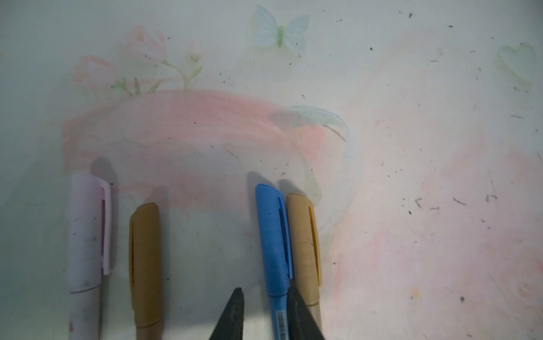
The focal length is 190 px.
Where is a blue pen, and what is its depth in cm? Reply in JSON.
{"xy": [274, 233], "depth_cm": 10.9}
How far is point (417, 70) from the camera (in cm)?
14.5
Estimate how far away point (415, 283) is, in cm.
12.4
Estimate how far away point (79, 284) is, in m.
0.101
